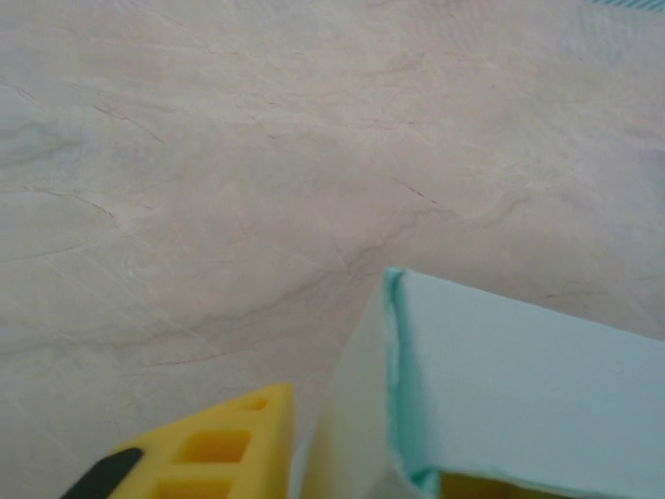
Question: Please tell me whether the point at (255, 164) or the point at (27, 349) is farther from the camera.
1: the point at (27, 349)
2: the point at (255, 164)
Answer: 2: the point at (255, 164)

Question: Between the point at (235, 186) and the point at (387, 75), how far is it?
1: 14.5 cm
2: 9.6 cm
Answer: 1: 14.5 cm

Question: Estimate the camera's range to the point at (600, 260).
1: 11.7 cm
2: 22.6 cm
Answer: 2: 22.6 cm

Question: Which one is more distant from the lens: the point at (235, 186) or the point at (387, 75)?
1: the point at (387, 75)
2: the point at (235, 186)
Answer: 1: the point at (387, 75)

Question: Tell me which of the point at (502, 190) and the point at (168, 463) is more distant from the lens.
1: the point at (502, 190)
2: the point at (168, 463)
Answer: 1: the point at (502, 190)

